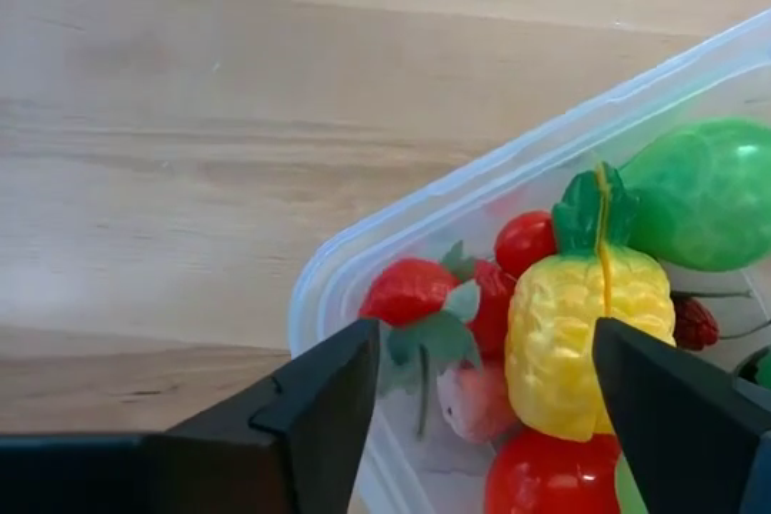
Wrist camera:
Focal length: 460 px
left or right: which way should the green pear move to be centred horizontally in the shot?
left

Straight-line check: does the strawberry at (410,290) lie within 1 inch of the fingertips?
Nope

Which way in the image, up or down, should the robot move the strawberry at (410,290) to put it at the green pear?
up

